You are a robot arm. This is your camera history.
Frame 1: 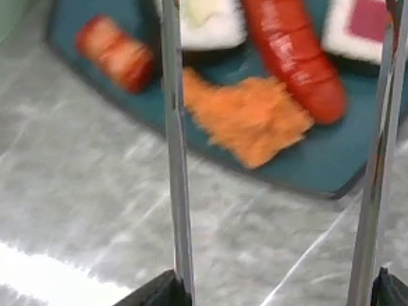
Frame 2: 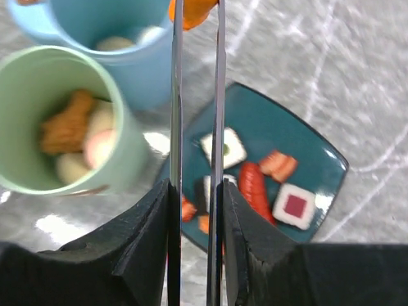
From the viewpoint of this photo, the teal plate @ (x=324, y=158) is thirty-seven centimetres away.
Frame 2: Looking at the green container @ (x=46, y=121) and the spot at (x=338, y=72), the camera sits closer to the green container @ (x=46, y=121).
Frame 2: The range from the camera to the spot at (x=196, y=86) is forty centimetres.
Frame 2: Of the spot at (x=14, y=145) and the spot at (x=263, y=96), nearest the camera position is the spot at (x=14, y=145).
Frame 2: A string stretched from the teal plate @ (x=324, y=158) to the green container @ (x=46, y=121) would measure thirty centimetres.
